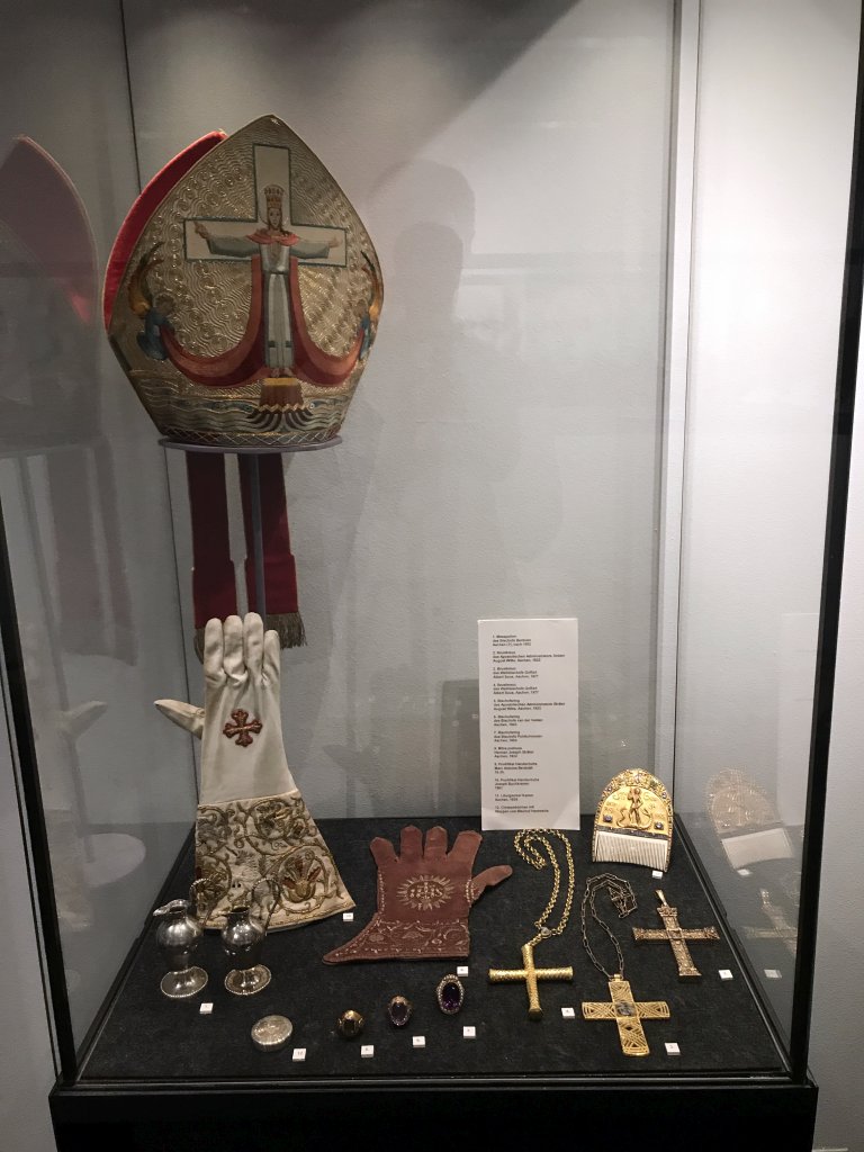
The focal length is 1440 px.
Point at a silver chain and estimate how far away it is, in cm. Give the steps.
Location: (620, 903)
Opposite edges: (605, 975), (609, 872)
Apparent span = sqrt((609 - 605)^2 + (975 - 872)^2) = 103 px
True span: about 10.6 cm
Distance = focal length * true span / apparent span = 1440 * 10.6 / 103 = 148.2 cm
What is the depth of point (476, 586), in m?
1.540
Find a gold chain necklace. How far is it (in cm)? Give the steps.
Location: (543, 932)
Opposite edges: (530, 1017), (550, 828)
Apparent span = sqrt((550 - 530)^2 + (1017 - 828)^2) = 190 px
True span: about 18.6 cm
Distance = focal length * true span / apparent span = 1440 * 18.6 / 190 = 141.0 cm
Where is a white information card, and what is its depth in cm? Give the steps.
Location: (530, 722)
Opposite edges: (528, 621), (532, 826)
Apparent span = sqrt((532 - 528)^2 + (826 - 621)^2) = 205 px
True span: about 21.7 cm
Distance = focal length * true span / apparent span = 1440 * 21.7 / 205 = 152.4 cm
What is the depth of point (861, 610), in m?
1.503
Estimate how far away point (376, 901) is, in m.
1.458
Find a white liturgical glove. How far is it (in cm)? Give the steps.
Location: (252, 785)
Opposite edges: (218, 620), (280, 926)
Apparent span = sqrt((280 - 218)^2 + (926 - 620)^2) = 312 px
True span: about 30.7 cm
Distance = focal length * true span / apparent span = 1440 * 30.7 / 312 = 141.7 cm
